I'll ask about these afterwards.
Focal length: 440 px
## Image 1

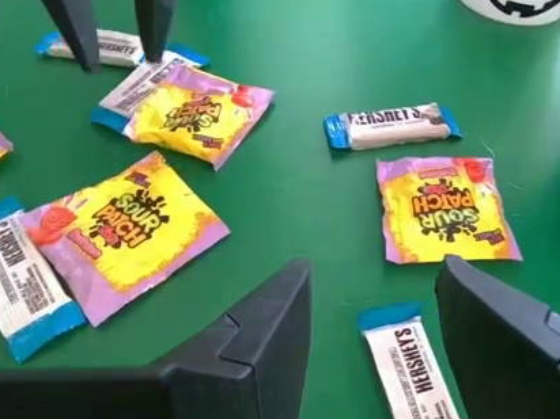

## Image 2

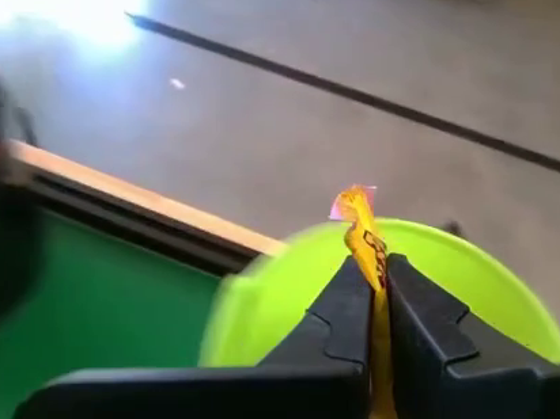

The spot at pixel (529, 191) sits 153.8 cm from the camera.
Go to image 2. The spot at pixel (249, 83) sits 178.4 cm from the camera.
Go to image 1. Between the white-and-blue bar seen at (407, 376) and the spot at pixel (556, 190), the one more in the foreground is the white-and-blue bar seen at (407, 376).
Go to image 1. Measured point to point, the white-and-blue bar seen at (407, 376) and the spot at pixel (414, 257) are 6.5 cm apart.
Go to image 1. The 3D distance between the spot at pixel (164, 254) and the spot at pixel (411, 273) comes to 13.6 cm.
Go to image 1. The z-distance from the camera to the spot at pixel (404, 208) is 25.4 cm.
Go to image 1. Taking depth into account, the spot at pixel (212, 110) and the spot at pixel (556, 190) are 23.5 cm apart.
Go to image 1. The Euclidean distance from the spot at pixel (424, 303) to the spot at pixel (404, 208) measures 5.7 cm.
